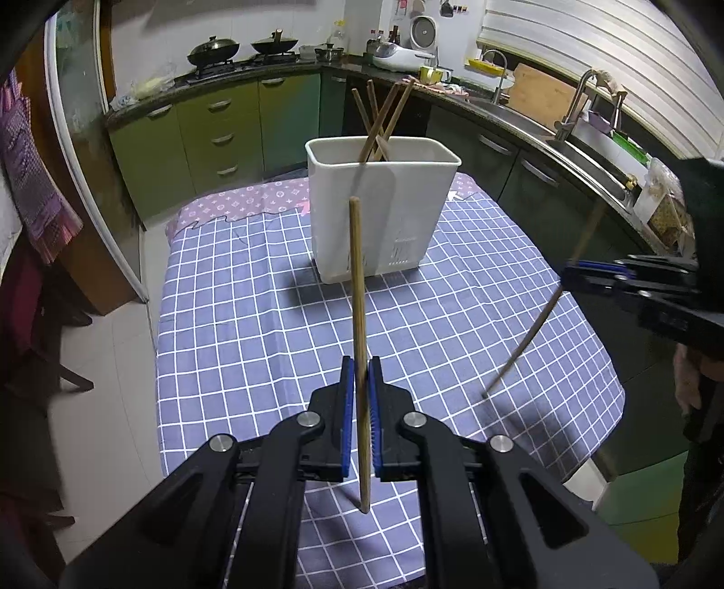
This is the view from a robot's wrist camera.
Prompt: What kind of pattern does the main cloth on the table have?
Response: A grid of white lines

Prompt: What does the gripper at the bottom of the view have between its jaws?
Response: A thin wooden stick

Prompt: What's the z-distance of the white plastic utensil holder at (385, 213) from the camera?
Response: 26.6 centimetres

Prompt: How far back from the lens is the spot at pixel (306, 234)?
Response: 38.7 centimetres

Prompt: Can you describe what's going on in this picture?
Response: A black gripper reaches over a cloth-covered table in a kitchen, and another gripper is visible on the right. A white container with several sticks in it stands on the table. Behind it, a dark counter holds pans, a sink and various kitchen items.

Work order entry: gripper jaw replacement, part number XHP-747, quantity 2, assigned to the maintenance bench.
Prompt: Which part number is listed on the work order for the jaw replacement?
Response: XHP-747

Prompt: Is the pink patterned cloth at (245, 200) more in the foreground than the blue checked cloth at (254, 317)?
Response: No

